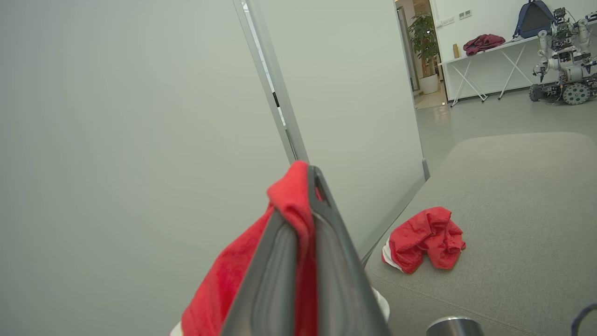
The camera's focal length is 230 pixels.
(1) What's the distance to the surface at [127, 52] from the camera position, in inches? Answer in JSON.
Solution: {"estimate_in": 18.5}
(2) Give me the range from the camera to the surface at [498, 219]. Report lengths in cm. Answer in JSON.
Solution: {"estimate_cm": 59.5}
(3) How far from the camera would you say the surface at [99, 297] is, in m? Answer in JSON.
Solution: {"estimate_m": 0.438}
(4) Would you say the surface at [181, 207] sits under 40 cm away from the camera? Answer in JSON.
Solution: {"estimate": false}
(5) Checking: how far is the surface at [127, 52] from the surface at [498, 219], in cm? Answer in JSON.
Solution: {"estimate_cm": 99.6}
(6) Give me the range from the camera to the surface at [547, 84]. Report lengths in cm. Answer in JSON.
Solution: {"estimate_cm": 244.1}
